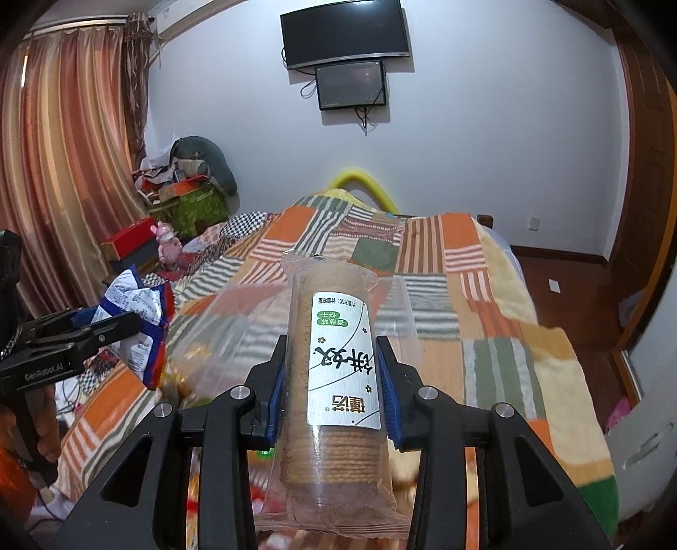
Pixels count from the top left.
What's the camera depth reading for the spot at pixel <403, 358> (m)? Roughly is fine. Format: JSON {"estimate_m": 0.3}
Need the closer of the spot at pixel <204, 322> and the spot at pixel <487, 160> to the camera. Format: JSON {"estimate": "spot at pixel <204, 322>"}
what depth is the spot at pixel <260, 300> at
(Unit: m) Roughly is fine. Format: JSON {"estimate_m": 0.5}
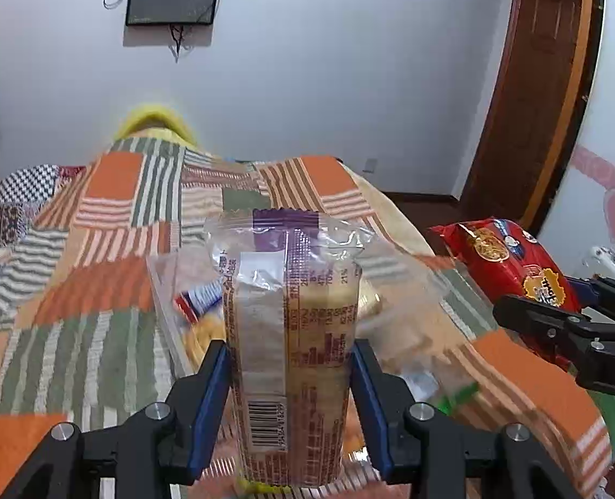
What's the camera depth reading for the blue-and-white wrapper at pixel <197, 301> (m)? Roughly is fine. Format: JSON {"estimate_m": 0.3}
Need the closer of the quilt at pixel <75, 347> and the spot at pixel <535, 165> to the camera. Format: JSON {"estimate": "quilt at pixel <75, 347>"}
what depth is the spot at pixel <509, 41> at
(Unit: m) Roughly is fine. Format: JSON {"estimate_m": 1.6}
